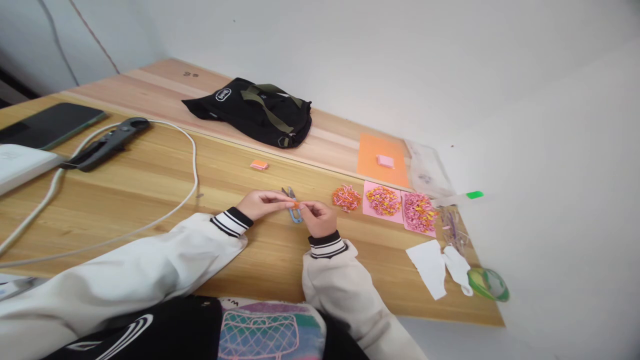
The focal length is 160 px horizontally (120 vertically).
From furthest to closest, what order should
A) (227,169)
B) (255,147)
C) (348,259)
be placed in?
1. (255,147)
2. (227,169)
3. (348,259)

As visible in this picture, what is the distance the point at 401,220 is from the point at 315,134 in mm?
454

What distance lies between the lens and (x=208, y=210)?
0.312 m

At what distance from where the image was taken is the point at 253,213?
0.261 metres

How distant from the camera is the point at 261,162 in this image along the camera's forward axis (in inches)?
15.40

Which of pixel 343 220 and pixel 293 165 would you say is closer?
pixel 343 220

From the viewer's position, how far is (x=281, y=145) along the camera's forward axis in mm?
447

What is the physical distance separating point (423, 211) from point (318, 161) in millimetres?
362

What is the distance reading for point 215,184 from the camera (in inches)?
13.70

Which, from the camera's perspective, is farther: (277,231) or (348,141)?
(348,141)

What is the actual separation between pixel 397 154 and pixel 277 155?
470mm

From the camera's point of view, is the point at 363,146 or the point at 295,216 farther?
the point at 363,146

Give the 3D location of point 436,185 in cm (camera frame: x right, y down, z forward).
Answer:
(44.7, 2.1, 59.5)

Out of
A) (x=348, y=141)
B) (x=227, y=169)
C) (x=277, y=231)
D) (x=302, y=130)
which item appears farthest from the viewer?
(x=348, y=141)

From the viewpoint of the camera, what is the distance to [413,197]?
0.488 meters

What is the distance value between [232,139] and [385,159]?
504mm

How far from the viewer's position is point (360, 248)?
14.26 inches

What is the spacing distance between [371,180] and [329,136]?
258mm

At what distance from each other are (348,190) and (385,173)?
0.629 feet

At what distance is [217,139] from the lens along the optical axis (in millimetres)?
410

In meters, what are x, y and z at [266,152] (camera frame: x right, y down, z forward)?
(-0.142, -0.103, 0.438)

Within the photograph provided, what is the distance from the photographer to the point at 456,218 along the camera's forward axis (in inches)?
20.88

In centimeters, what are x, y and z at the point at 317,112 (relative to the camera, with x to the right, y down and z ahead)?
(-0.1, -36.2, 62.7)
